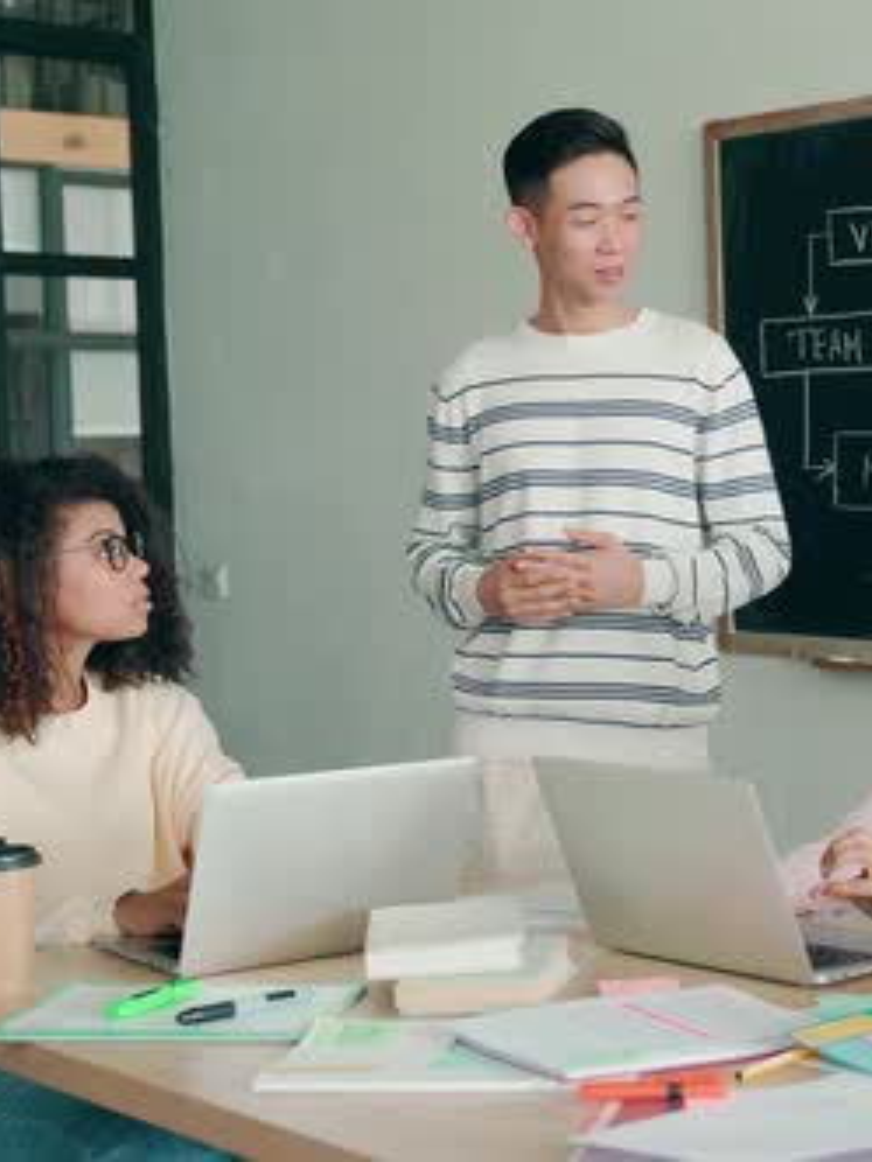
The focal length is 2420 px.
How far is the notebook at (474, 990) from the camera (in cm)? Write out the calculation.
Edge pixels: (398, 1013), (573, 953)
Physical span ≈ 16.2 cm
Span in pixels = √((573 - 398)² + (1013 - 953)²) = 185 px
Depth = focal length · physical span / span in pixels = 2420 · 16.2 / 185 = 211.9 cm
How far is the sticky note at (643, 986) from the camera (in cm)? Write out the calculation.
Edge pixels: (596, 989), (680, 983)
Physical span ≈ 7.5 cm
Span in pixels = √((680 - 596)² + (989 - 983)²) = 84 px
Depth = focal length · physical span / span in pixels = 2420 · 7.5 / 84 = 216.1 cm
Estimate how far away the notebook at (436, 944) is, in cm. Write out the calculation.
Edge pixels: (363, 944), (528, 932)
Physical span ≈ 14.6 cm
Span in pixels = √((528 - 363)² + (944 - 932)²) = 165 px
Depth = focal length · physical span / span in pixels = 2420 · 14.6 / 165 = 214.1 cm
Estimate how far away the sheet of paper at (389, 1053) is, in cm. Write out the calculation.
Edge pixels: (251, 1084), (563, 1086)
Physical span ≈ 24.9 cm
Span in pixels = √((563 - 251)² + (1086 - 1084)²) = 312 px
Depth = focal length · physical span / span in pixels = 2420 · 24.9 / 312 = 193.1 cm
